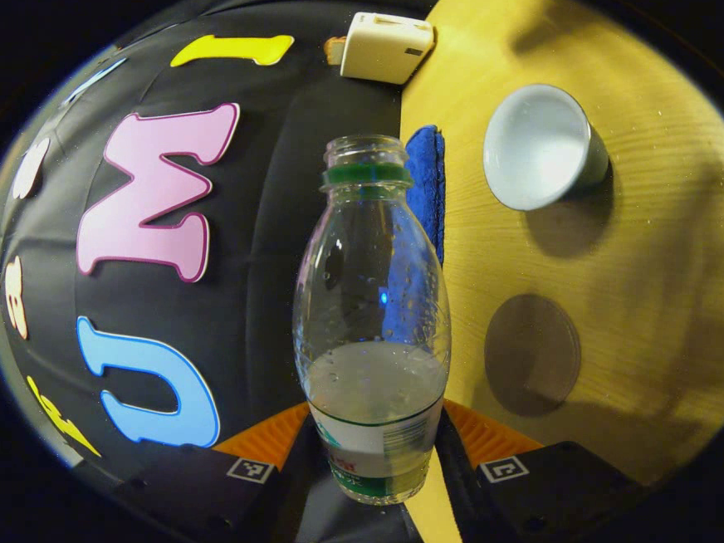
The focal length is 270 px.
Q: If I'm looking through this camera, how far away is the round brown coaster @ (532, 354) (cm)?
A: 14.2 cm
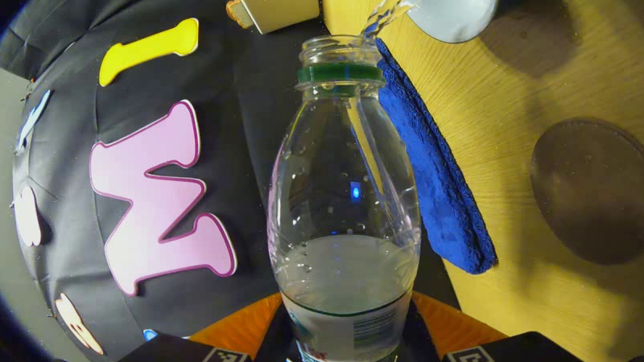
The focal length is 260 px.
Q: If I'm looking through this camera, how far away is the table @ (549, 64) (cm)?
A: 7.6 cm
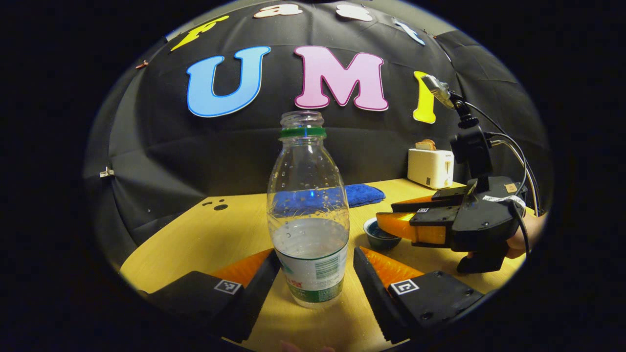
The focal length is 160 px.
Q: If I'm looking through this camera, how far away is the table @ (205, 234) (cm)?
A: 30.4 cm
